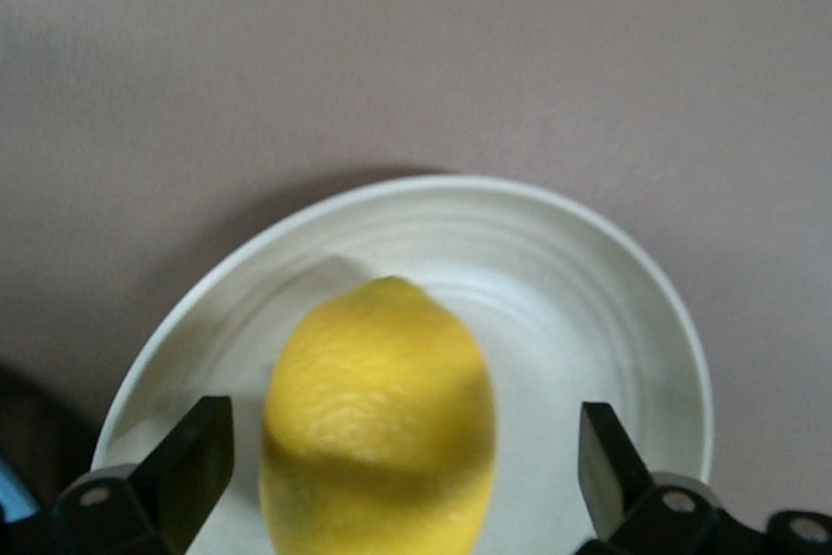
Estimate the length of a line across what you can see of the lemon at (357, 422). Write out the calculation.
Actual size ~ 5.9 cm
Opposite edges: (262, 422), (495, 422)
Size in pixels = 495 - 262 = 233 px
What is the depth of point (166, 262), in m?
0.172
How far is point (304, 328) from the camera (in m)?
0.152
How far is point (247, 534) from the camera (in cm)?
17.9
